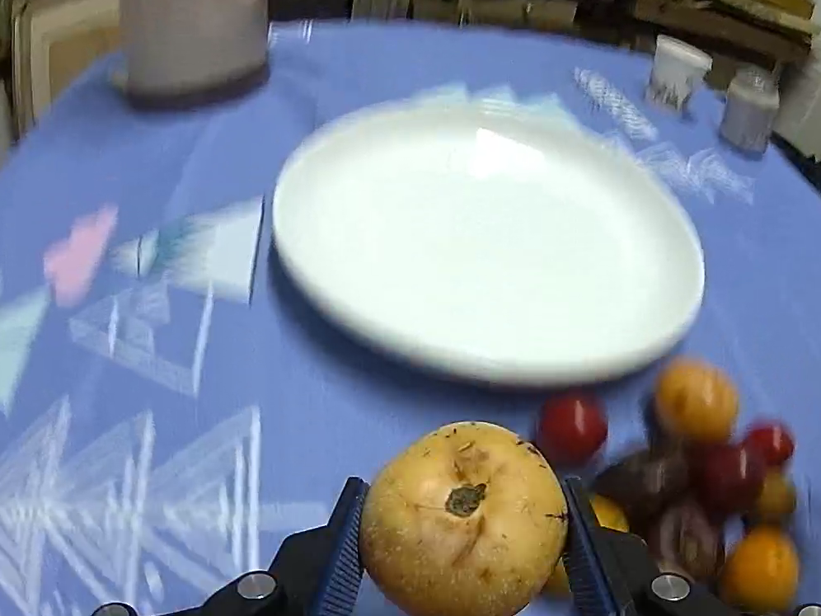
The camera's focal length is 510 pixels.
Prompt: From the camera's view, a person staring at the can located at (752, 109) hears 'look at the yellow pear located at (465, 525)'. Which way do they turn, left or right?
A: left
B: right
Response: A: left

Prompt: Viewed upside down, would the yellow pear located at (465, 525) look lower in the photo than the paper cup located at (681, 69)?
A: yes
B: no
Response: B: no

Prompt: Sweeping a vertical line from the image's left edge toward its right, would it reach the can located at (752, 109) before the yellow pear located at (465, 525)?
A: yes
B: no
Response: B: no

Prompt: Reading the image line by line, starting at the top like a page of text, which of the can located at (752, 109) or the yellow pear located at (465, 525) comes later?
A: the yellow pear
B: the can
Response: A: the yellow pear

